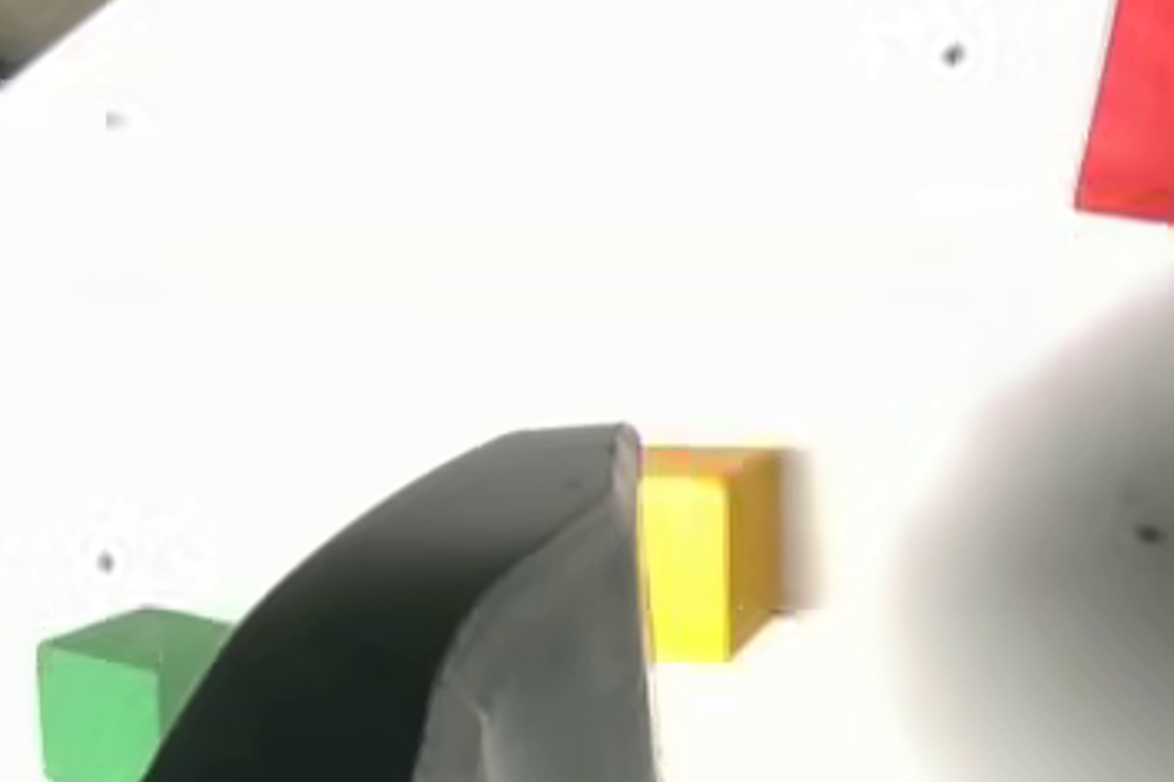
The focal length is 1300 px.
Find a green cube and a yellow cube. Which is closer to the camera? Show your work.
Green cube: at (117, 680), depth ≈ 33.0 cm
Yellow cube: at (714, 498), depth ≈ 26.4 cm
Compare the depths: 26.4 < 33.0
Answer: yellow cube
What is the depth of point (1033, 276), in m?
0.27
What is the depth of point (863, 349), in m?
0.28
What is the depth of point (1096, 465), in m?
0.27
